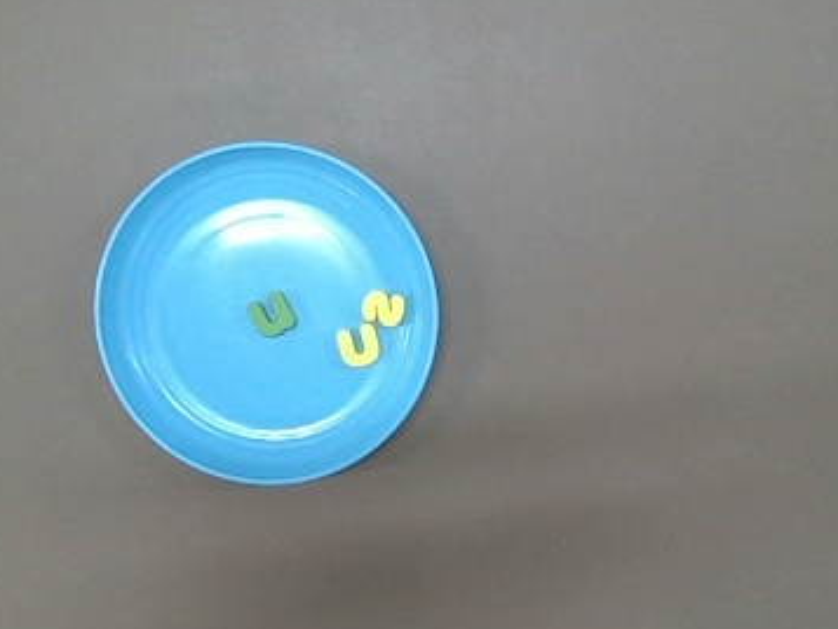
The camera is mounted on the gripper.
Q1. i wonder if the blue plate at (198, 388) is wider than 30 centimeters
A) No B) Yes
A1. A

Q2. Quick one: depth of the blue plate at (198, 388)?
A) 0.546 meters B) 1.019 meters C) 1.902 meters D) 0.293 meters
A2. A

